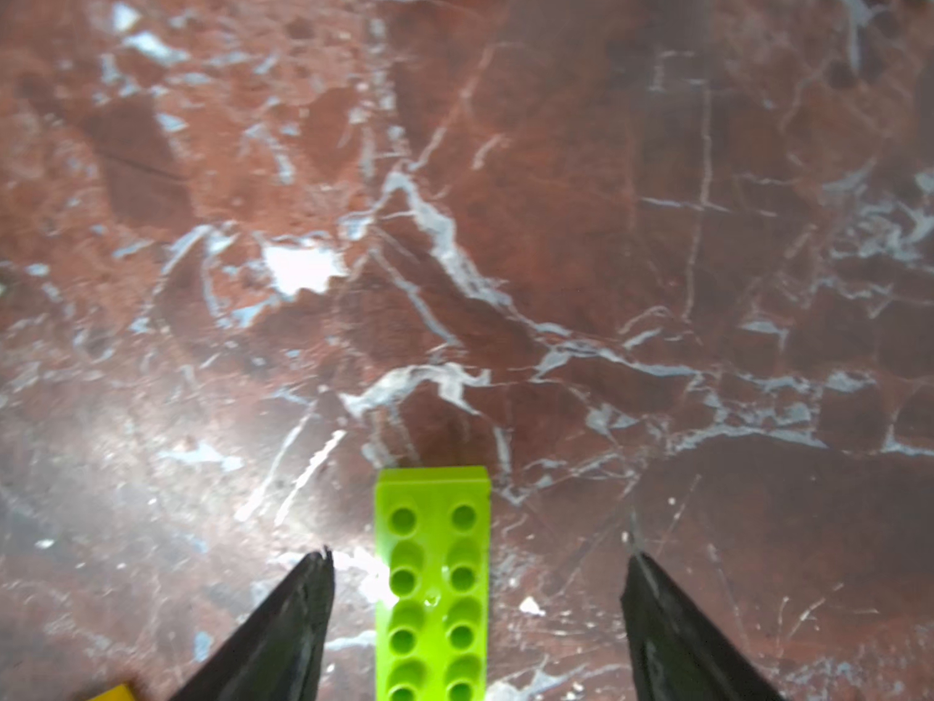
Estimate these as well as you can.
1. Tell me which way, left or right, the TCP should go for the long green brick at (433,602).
left
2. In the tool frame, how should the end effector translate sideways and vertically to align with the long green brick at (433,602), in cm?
left: 1.2 and down: 2.7
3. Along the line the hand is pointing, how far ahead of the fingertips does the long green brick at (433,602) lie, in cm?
1.0
